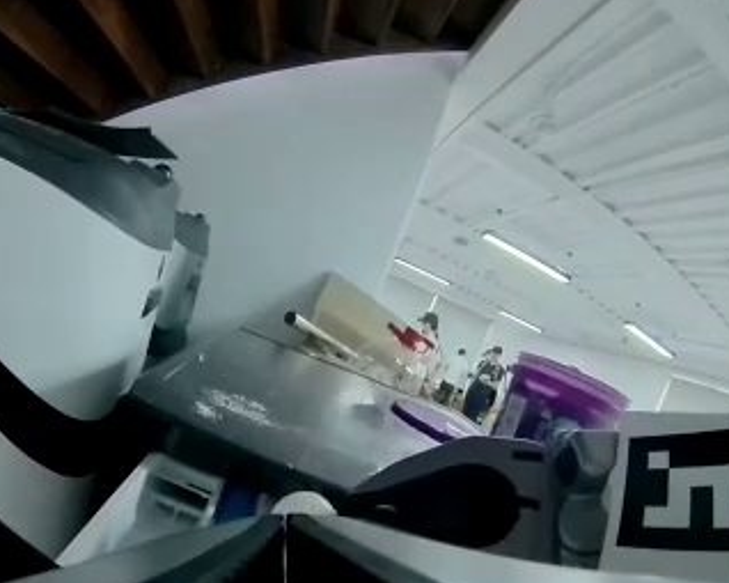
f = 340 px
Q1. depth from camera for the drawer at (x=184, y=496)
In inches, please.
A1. 9.0 in.

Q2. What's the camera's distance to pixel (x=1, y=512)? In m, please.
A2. 0.235 m.

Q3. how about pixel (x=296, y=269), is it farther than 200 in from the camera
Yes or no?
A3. No.

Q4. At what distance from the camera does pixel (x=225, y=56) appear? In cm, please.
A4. 143.5 cm.

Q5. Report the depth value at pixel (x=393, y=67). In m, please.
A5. 1.702 m.

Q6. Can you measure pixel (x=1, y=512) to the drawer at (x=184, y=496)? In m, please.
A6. 0.334 m.

